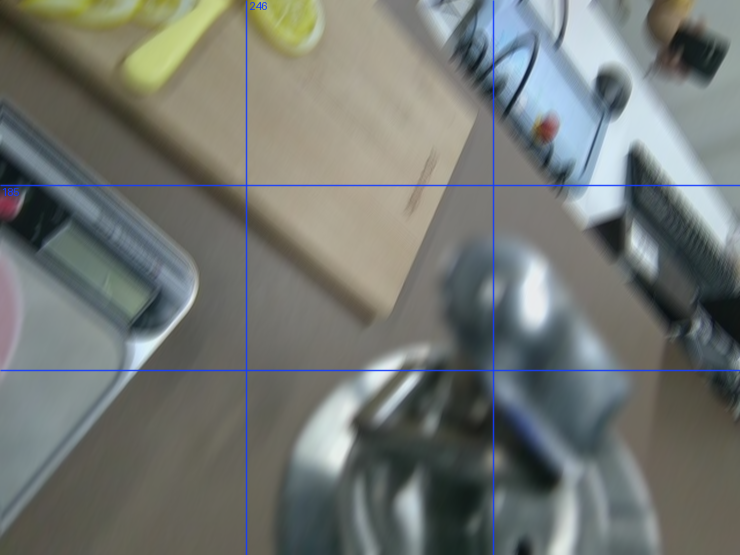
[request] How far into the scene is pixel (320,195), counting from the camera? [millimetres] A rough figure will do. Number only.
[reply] 370
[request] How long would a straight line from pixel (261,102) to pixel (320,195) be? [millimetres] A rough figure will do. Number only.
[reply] 73
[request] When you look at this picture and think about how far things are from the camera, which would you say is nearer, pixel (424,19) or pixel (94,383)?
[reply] pixel (94,383)
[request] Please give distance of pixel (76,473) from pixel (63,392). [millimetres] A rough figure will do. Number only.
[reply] 53
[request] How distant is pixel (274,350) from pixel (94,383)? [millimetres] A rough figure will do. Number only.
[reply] 118
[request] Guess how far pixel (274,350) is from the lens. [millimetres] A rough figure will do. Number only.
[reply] 339
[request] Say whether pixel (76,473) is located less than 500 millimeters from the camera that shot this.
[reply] yes
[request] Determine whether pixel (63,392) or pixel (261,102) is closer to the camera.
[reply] pixel (63,392)
